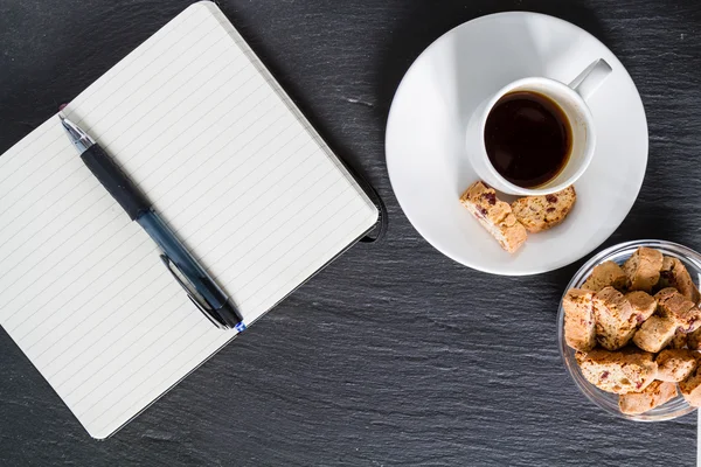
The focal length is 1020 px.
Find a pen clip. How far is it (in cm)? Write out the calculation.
Location: (192, 292)
Endpoints: (161, 255), (222, 328)
Size in the image = √((222 - 161)² + (328 - 255)²) = 95 px
Real size ≈ 4.8 cm
Depth = focal length × real size / size in the image = 1020 × 4.8 / 95 = 51.5 cm
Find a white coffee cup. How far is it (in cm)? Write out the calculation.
Location: (573, 114)
Endpoints: (478, 175), (611, 70)
Size in the image = √((611 - 478)² + (175 - 70)²) = 169 px
Real size ≈ 8.3 cm
Depth = focal length × real size / size in the image = 1020 × 8.3 / 169 = 50.1 cm
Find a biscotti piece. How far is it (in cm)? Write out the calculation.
Location: (618, 369)
Endpoints: (580, 366), (656, 373)
Size in the image = √((656 - 580)² + (373 - 366)²) = 76 px
Real size ≈ 3.8 cm
Depth = focal length × real size / size in the image = 1020 × 3.8 / 76 = 51.0 cm
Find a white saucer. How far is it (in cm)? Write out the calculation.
Location: (449, 114)
Endpoints: (393, 100), (640, 180)
Size in the image = √((640 - 393)² + (180 - 100)²) = 260 px
Real size ≈ 13.2 cm
Depth = focal length × real size / size in the image = 1020 × 13.2 / 260 = 51.8 cm
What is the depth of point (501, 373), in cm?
55.9
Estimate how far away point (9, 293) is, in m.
0.528
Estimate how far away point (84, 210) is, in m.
0.525
